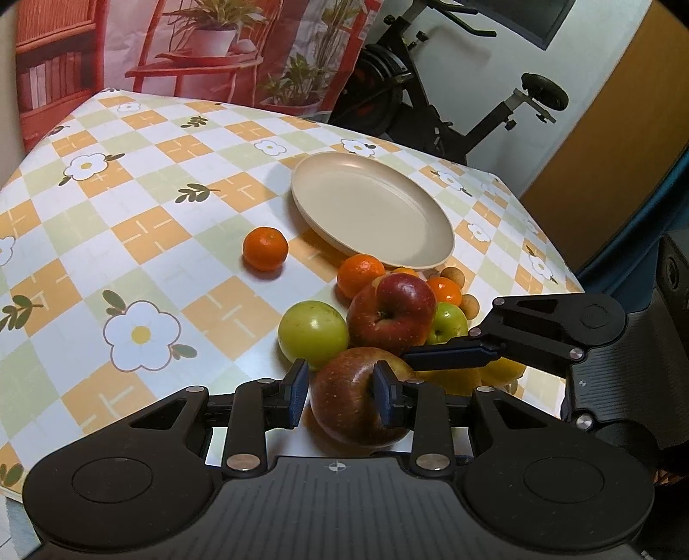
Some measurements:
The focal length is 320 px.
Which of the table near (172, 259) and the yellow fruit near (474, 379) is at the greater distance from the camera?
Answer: The table
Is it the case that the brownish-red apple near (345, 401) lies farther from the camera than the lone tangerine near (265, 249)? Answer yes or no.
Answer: No
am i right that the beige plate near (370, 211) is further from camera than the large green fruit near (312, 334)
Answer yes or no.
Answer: Yes
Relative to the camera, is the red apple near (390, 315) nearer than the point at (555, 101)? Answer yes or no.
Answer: Yes
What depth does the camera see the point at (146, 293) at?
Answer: 21.0 cm
